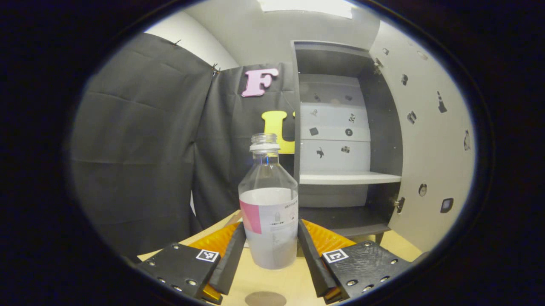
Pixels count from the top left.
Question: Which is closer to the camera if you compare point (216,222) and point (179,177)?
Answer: Looks like point (179,177).

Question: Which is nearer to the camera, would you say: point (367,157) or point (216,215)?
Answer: Point (367,157), it seems.

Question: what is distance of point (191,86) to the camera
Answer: Approximately 87.4 centimetres.

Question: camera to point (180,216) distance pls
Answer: 72.9 centimetres.

